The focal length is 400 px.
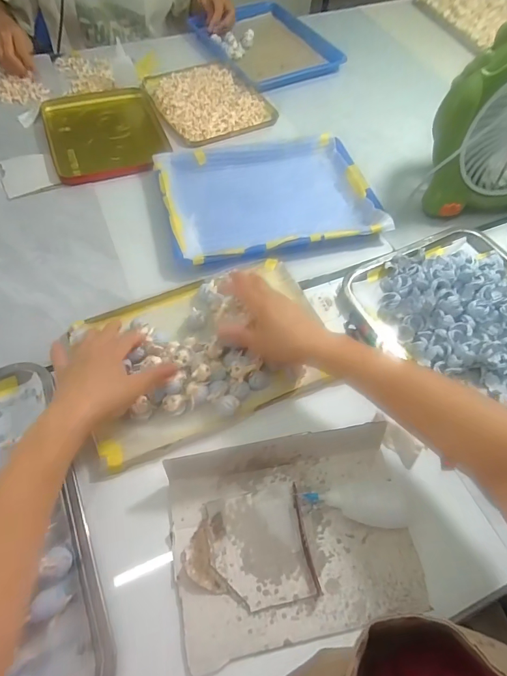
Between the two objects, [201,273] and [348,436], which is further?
[201,273]

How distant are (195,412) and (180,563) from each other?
0.153 meters

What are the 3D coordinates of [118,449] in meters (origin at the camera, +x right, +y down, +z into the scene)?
(-0.147, 0.122, 0.427)

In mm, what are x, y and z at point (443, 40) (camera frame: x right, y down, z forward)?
(422, -661, 886)

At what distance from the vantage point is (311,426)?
0.447 m

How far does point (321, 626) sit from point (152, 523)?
0.603 ft

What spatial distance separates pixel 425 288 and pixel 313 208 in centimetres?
23.5

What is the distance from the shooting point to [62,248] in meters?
0.599

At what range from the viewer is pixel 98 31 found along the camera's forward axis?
979 millimetres

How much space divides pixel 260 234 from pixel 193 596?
1.610 feet

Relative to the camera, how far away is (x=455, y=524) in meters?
0.409

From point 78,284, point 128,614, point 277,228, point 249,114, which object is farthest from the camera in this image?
point 249,114

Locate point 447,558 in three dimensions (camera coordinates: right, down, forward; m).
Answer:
(0.195, 0.222, 0.393)

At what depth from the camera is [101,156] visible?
72.1cm

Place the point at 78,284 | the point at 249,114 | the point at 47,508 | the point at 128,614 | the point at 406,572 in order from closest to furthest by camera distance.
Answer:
the point at 47,508 < the point at 128,614 < the point at 406,572 < the point at 78,284 < the point at 249,114

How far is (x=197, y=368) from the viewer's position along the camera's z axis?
0.448 metres

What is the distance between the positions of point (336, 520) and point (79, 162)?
701mm

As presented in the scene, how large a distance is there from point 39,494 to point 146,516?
117 mm

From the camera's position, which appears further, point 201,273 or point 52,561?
point 201,273

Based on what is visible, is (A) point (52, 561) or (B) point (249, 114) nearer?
(A) point (52, 561)

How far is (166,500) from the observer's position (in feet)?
1.327

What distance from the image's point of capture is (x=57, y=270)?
0.573 m

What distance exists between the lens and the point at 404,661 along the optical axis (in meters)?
0.267
